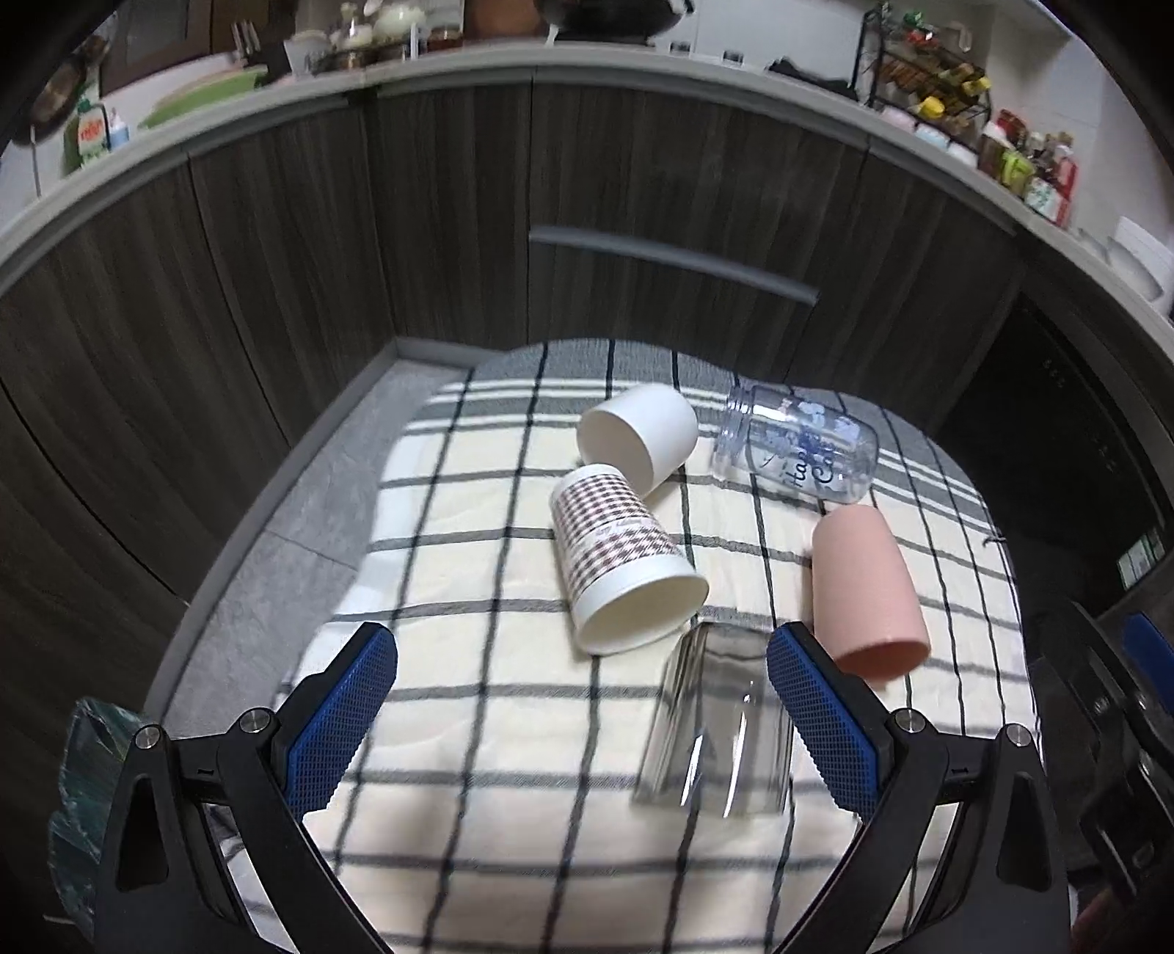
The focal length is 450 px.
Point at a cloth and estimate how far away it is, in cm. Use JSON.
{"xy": [483, 823], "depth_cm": 18.4}
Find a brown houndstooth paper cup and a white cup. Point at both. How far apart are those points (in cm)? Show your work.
Brown houndstooth paper cup: at (633, 588), depth ≈ 20.3 cm
White cup: at (642, 432), depth ≈ 27.3 cm
Gap in the image plane ≈ 8.2 cm
Depth gap = 27.3 − 20.3 = 7.0 cm
Distance = √(gap in the image plane² + depth gap²) = √(8.2² + 7.0²) = 10.8 cm
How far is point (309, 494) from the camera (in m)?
0.89
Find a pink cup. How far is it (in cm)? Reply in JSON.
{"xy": [870, 624], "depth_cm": 20.1}
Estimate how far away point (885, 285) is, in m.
0.66
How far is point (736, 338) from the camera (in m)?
0.87
